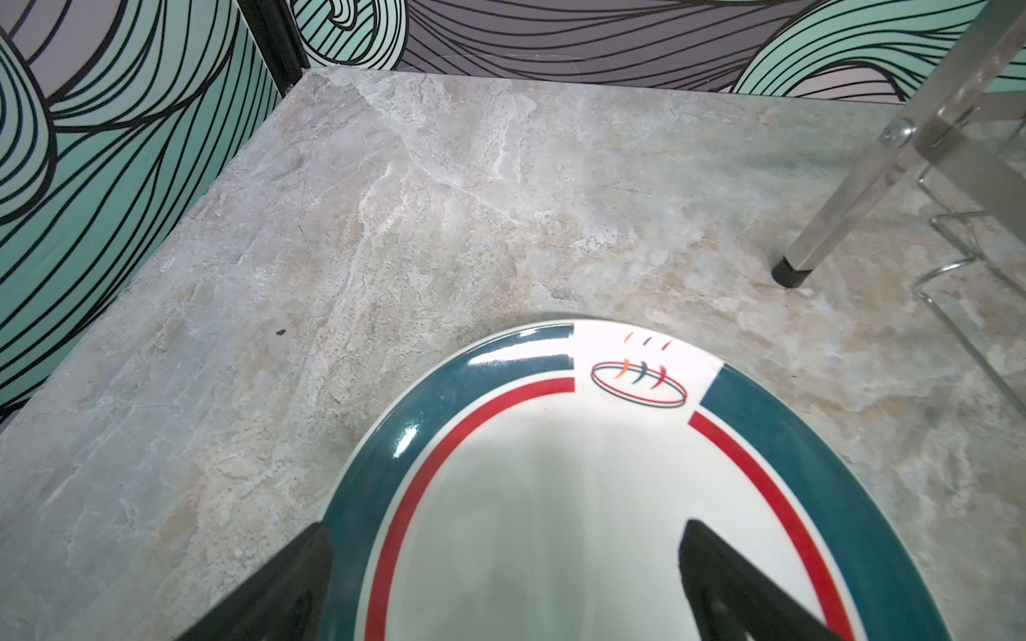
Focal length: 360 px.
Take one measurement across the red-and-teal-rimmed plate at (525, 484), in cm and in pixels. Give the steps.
Actual size ≈ 18.5 cm
Edges: (340, 480), (855, 480)
Size in the image = 855 − 340 = 515 px
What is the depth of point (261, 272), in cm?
21.6
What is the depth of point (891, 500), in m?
0.148
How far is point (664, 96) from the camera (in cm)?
31.9
